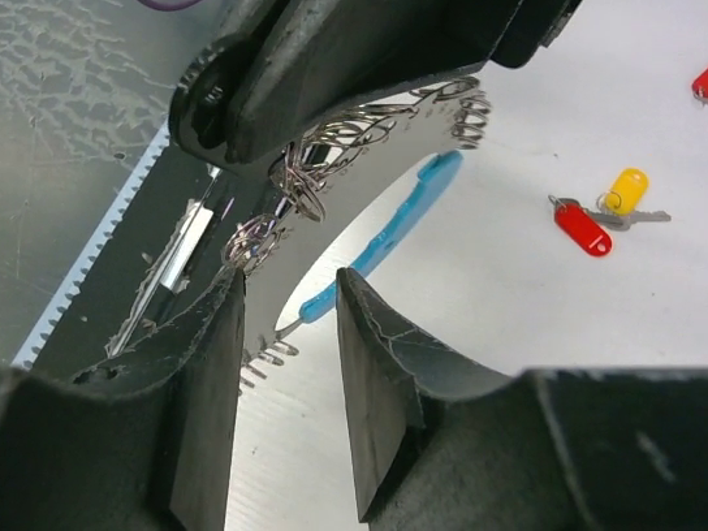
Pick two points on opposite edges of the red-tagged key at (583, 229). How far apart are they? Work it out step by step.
Actual size ≈ 6.0 cm
Endpoints: (550, 196), (607, 253)
Apparent size = √((607 − 550)² + (253 − 196)²) = 81 px
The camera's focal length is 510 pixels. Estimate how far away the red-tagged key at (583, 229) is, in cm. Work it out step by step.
Depth = focal length × actual size / apparent size = 510 × 6.0 / 81 = 37.8 cm
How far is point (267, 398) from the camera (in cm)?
35.2
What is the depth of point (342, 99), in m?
0.104
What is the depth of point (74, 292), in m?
0.381
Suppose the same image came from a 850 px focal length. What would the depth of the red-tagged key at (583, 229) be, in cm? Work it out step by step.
Depth = focal length × actual size / apparent size = 850 × 6.0 / 81 = 63.0 cm
